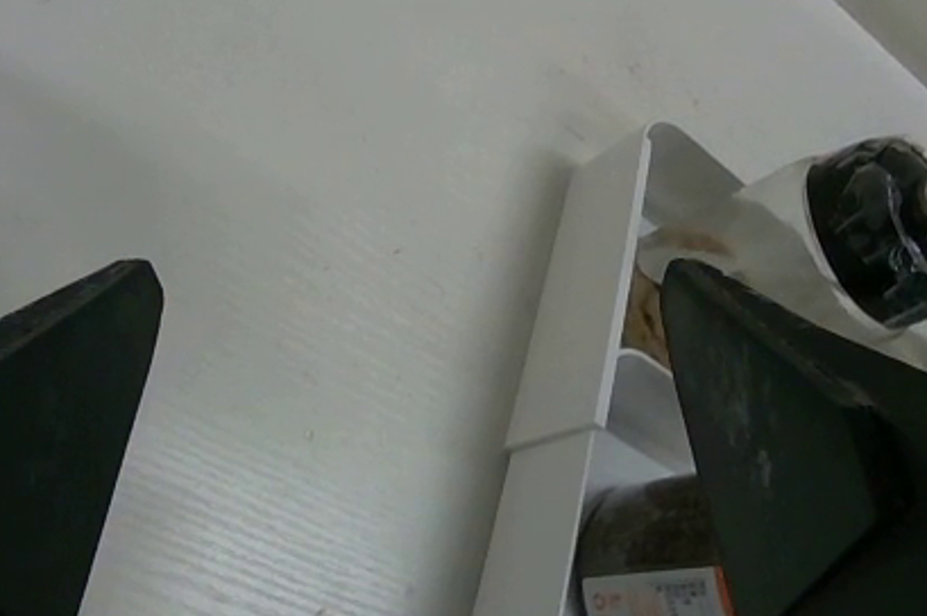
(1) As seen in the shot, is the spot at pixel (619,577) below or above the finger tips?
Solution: below
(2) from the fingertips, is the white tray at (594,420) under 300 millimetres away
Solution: yes
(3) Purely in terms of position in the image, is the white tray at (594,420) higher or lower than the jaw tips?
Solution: lower
